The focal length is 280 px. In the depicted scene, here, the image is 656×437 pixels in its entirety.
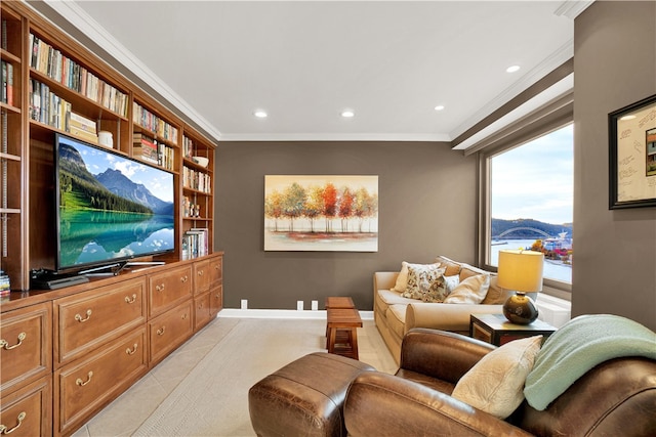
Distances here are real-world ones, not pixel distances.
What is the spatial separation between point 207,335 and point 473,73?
3865mm

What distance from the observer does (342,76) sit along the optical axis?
2.39 metres

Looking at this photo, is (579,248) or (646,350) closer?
(646,350)

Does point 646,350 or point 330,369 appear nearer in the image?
point 646,350

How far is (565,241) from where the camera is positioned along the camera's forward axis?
2.60 meters

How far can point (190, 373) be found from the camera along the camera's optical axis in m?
2.47

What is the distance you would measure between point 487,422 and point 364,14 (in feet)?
6.91

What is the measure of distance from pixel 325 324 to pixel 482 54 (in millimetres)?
3343

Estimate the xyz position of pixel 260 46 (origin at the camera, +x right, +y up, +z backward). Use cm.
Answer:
(-48, 124, -199)

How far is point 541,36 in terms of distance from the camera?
1854mm

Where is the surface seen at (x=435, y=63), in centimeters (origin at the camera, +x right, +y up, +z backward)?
(85, 122, -219)

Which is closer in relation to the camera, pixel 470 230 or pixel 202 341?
pixel 202 341

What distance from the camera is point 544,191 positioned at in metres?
2.81

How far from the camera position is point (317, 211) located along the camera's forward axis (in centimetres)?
399

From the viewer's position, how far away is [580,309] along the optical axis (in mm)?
1562

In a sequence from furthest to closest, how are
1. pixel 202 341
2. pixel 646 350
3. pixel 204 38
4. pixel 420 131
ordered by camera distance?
1. pixel 420 131
2. pixel 202 341
3. pixel 204 38
4. pixel 646 350

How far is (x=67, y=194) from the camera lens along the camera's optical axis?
1743mm

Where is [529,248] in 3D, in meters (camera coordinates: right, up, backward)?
(2.19, -0.32, -3.01)

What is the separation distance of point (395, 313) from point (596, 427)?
1943mm

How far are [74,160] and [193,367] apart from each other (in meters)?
1.96

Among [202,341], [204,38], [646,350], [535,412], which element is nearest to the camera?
[646,350]

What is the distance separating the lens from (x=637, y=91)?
49.9 inches

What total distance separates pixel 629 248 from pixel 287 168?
11.5 feet
